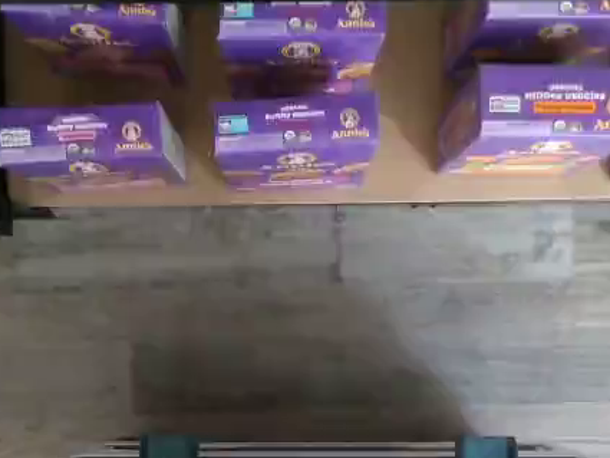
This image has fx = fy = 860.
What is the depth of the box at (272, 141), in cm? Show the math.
True size ≈ 13.5 cm
Opposite edges: (215, 143), (377, 138)
Apparent size = √((377 − 215)² + (143 − 138)²) = 162 px
Distance = focal length × true size / apparent size = 860 × 13.5 / 162 = 71.7 cm
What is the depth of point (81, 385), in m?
1.009
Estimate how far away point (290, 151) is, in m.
0.728
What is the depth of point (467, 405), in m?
0.993
